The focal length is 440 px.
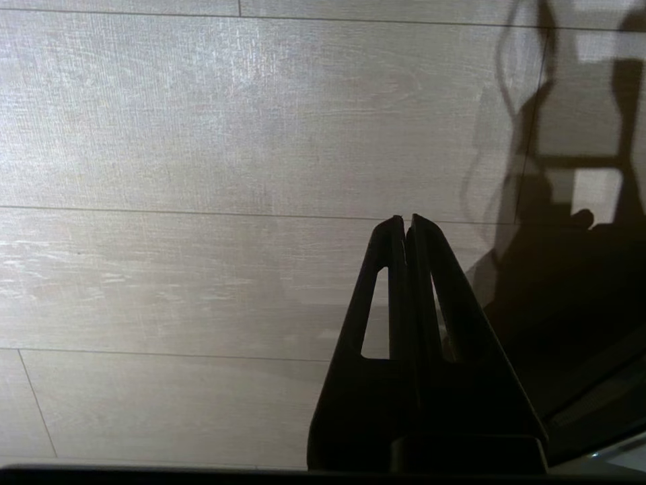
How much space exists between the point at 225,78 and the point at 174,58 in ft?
0.17

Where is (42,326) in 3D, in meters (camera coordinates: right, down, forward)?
(-0.359, 0.108, 0.602)

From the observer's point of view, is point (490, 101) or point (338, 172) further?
point (338, 172)

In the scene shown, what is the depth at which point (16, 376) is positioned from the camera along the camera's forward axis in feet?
2.12

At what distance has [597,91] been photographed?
0.41 m

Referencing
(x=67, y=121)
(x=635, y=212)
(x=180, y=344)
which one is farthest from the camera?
(x=180, y=344)

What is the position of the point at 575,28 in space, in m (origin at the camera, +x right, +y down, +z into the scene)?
(0.235, -0.200, 0.387)

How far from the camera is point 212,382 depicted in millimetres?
608

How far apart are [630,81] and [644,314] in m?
0.28

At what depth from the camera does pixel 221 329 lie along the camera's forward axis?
0.57 meters

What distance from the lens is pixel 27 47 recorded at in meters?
0.46

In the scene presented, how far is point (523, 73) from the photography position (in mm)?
408

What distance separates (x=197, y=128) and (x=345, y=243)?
0.20 m

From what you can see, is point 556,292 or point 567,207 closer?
point 567,207

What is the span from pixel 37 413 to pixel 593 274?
778mm

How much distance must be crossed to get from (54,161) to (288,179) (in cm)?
25.4

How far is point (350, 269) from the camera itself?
0.51 m

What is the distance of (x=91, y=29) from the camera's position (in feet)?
1.46

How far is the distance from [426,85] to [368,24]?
0.08 metres

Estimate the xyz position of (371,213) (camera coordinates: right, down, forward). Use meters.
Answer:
(0.054, -0.033, 0.483)

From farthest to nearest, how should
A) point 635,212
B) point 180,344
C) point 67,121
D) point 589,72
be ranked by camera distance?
point 180,344 → point 67,121 → point 635,212 → point 589,72

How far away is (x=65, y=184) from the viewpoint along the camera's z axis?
51.4 centimetres

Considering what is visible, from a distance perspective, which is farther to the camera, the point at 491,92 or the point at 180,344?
the point at 180,344
